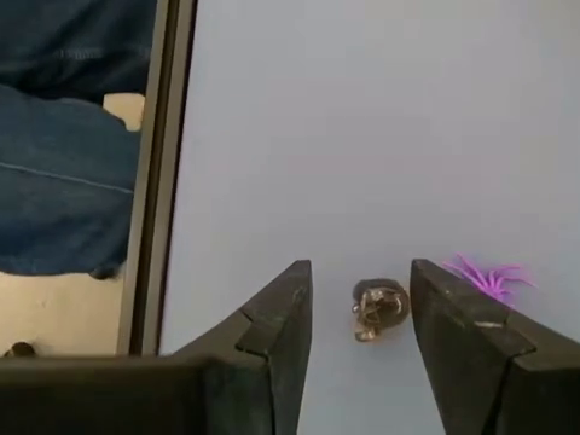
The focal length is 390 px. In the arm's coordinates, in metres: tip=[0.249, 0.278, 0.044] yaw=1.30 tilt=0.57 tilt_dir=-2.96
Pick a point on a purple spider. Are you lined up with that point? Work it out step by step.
Purple spider: pixel (488, 279)
Spot straight below the gripper: (381, 283)
Gap right in the image ≈ 0.039 m
Gap up in the image ≈ 0.001 m
Image right, in the arm's axes = (cos(yaw), sin(yaw)) = (cos(1.30), sin(1.30)) = (0.267, 0.964)
Image up, in the arm's axes = (-sin(yaw), cos(yaw)) = (-0.964, 0.267)
Move = gap right × image right + gap up × image up = 0.039 × (0.267, 0.964) + 0.001 × (-0.964, 0.267) = (0.009, 0.038) m
Target = tip + move = (0.249, 0.278) + (0.009, 0.038) = (0.258, 0.316) m
Length of the move = √(0.009² + 0.038²) = 0.039 m
Lined up (within 0.02 m)? 0.039 ≥ 0.02, so no
